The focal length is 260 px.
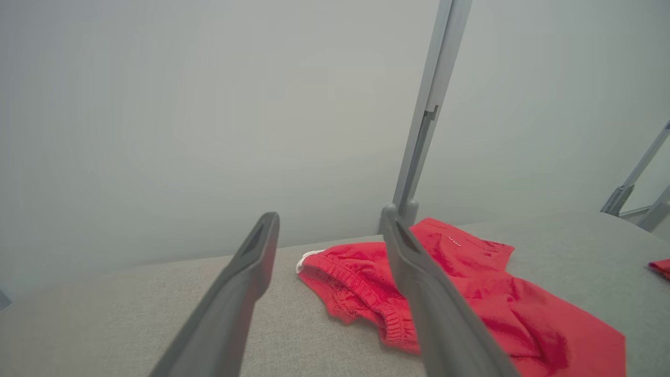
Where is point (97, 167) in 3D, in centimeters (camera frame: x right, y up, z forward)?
(-42.0, 2.7, 44.9)

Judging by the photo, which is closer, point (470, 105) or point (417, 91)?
point (417, 91)

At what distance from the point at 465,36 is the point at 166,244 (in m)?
0.780

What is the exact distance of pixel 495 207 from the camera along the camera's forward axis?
83.3 cm

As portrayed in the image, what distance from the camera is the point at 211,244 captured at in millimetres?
604

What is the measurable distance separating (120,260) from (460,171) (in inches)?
33.90

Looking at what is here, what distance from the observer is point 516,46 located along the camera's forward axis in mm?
557

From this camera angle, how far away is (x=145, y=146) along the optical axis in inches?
17.92

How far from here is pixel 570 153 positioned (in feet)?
2.570

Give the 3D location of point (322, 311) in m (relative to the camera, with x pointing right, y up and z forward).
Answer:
(-0.012, -0.135, 0.271)

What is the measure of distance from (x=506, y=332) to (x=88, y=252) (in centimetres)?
73.4

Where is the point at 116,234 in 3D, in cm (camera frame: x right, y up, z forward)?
(-44.9, -10.8, 52.5)

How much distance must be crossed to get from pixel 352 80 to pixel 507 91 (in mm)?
398

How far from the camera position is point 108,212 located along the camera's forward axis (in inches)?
19.54

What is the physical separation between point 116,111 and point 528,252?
681 mm

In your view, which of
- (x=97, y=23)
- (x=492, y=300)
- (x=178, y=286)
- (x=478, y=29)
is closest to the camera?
(x=492, y=300)

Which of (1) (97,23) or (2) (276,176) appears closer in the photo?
(1) (97,23)

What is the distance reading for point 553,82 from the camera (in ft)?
2.065

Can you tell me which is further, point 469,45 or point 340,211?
point 340,211

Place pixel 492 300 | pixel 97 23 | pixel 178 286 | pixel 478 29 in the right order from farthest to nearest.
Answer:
pixel 478 29 > pixel 97 23 > pixel 178 286 > pixel 492 300

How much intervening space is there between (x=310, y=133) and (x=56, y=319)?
17.44 inches

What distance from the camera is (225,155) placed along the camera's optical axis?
1.663 ft

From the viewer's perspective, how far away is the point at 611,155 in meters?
0.844
